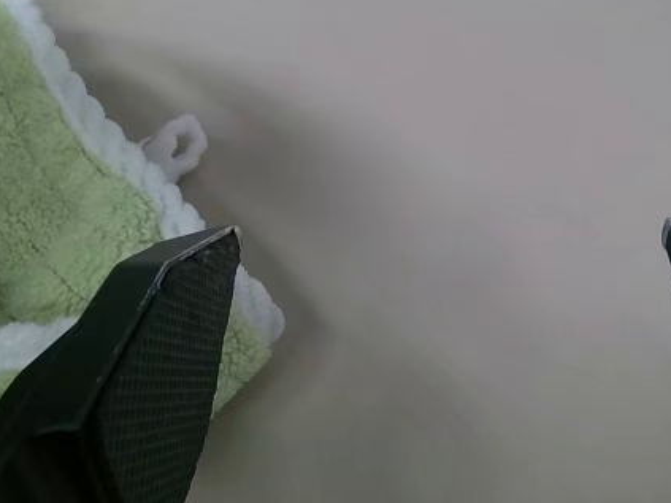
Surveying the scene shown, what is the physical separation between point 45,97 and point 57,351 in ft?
0.455

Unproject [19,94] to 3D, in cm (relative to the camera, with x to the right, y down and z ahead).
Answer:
(-9.0, -4.5, 18.4)

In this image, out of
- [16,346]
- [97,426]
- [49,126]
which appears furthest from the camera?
[49,126]

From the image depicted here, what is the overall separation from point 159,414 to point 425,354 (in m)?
0.107

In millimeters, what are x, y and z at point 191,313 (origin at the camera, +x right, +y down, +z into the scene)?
(-19, 8, 85)

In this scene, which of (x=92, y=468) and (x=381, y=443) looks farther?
(x=381, y=443)

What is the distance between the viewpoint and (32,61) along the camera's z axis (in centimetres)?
18.7

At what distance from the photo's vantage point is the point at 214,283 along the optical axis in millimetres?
95

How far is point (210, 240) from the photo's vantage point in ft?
0.310

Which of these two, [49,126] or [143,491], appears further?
[49,126]

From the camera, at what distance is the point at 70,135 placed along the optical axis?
0.588ft

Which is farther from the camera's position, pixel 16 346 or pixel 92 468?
pixel 16 346

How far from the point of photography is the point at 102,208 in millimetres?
168

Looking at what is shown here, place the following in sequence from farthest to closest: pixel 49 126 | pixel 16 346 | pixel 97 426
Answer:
pixel 49 126
pixel 16 346
pixel 97 426

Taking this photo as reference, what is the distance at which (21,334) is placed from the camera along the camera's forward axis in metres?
0.132

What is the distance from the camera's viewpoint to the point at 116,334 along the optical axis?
69 millimetres

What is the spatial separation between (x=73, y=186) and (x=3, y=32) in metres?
0.057

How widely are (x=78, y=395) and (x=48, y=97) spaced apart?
0.146 meters

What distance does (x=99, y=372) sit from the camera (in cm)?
6.5

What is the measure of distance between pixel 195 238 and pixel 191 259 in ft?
0.035

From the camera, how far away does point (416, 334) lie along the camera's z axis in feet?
0.572

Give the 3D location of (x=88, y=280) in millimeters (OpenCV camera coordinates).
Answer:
(-58, 6, 154)

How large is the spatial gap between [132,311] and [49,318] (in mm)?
86
